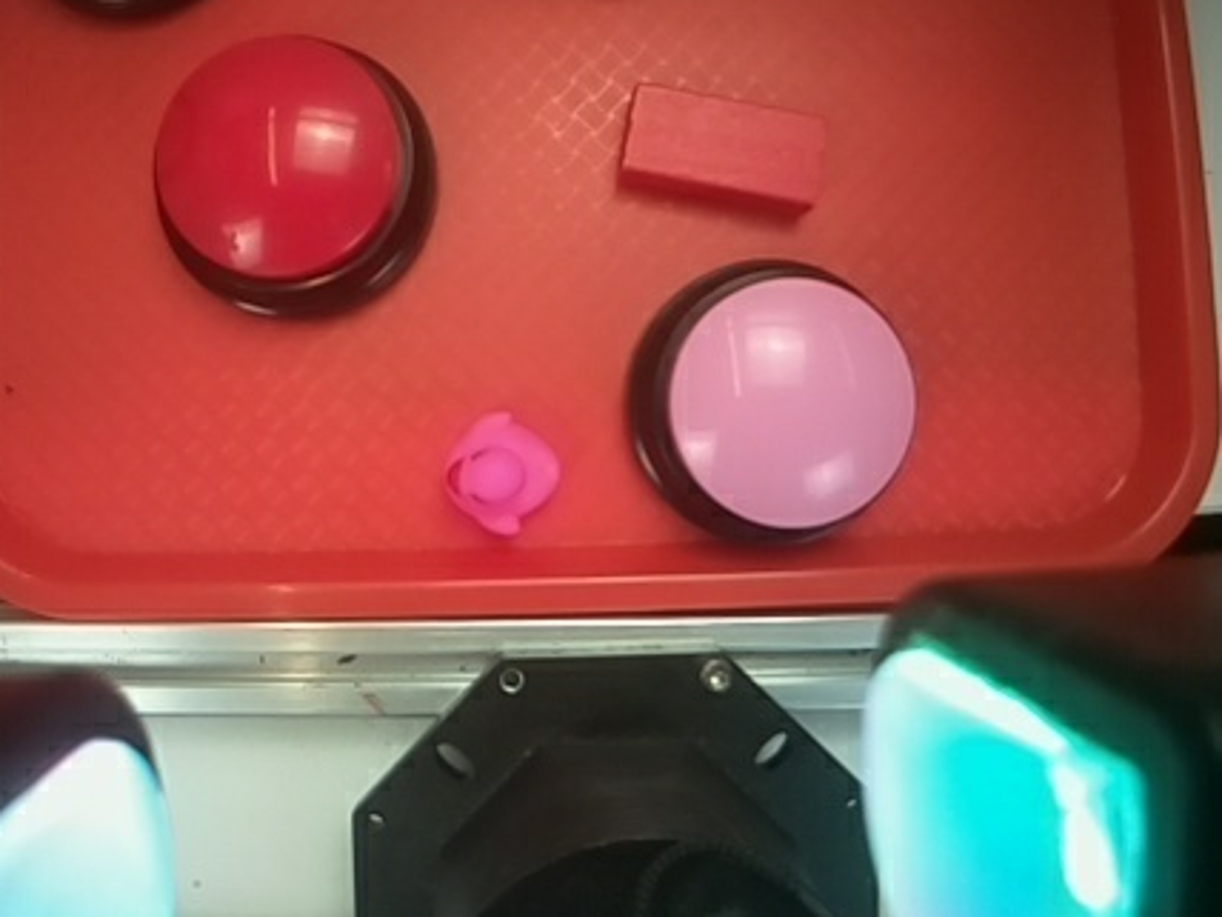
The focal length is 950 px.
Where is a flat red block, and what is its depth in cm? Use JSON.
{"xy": [723, 144], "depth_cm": 28.4}
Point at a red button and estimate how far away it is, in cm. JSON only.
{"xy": [289, 169], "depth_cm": 26.3}
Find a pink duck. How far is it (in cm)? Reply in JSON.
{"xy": [503, 475], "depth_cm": 27.7}
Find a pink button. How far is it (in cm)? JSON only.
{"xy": [778, 401], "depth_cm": 26.0}
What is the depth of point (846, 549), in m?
0.285
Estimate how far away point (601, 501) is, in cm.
28.7
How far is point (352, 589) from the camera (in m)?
0.278
